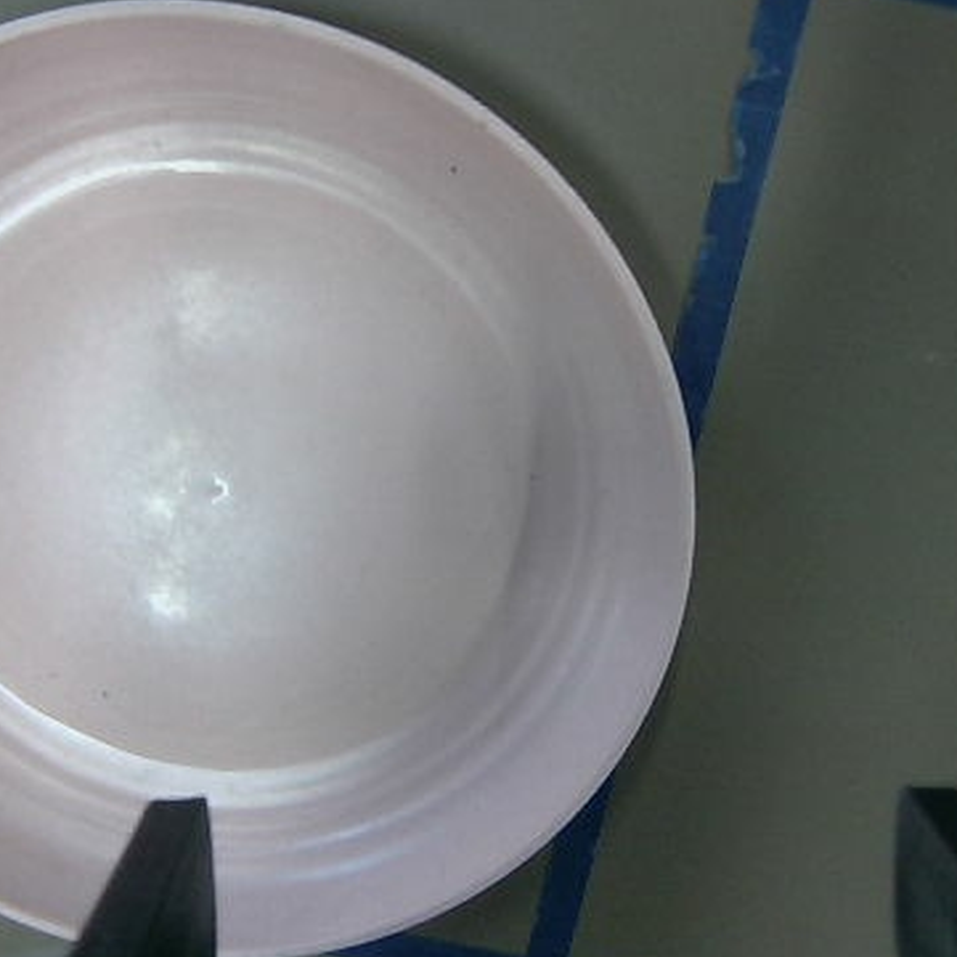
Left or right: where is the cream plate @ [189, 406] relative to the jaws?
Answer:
Hmm, left.
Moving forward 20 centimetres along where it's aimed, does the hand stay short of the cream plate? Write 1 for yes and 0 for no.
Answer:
0
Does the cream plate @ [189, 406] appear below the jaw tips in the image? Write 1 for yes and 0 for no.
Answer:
0.
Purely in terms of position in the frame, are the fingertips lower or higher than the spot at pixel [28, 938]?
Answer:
The fingertips are higher in the frame.
